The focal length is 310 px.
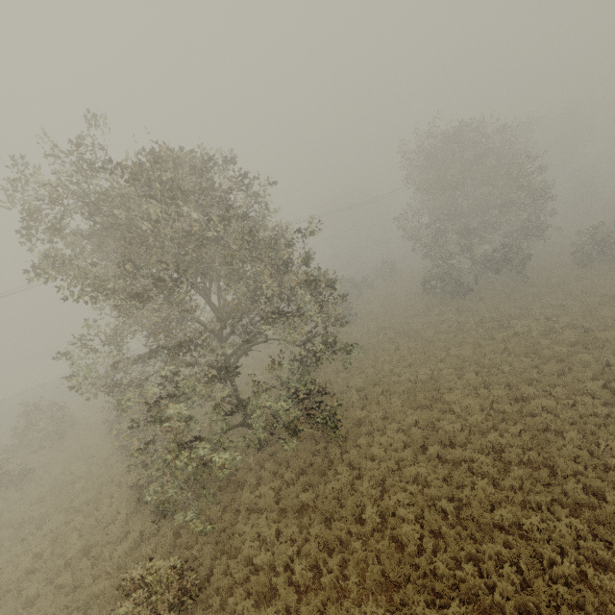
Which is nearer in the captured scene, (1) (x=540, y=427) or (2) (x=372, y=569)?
(2) (x=372, y=569)

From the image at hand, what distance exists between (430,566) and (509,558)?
210 cm

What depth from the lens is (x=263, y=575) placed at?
9617 millimetres

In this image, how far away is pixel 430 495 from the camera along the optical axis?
10477 millimetres

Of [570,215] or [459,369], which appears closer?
[459,369]

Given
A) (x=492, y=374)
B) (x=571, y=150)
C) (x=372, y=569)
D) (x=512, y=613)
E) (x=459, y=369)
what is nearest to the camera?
(x=512, y=613)

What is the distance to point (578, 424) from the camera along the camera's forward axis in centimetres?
1128

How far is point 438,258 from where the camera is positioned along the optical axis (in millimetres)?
25703

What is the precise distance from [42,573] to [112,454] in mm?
7738

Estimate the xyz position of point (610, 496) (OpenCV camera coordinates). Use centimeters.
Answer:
(876, 545, 888)

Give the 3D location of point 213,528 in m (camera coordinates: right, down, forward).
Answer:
(-3.34, 7.86, 10.95)

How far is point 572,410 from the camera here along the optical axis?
1219 cm

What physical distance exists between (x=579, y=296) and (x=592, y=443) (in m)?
15.3

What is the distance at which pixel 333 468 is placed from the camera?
1291 cm

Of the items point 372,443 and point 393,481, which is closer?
point 393,481

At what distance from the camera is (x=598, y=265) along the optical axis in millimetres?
25594

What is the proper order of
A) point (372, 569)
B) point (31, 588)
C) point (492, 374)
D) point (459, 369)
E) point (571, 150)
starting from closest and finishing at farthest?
point (372, 569), point (31, 588), point (492, 374), point (459, 369), point (571, 150)

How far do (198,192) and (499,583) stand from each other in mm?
13754

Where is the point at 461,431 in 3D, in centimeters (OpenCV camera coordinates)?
(656, 529, 1308)

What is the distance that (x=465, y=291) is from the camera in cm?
2703

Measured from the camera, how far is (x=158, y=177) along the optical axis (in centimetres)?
827
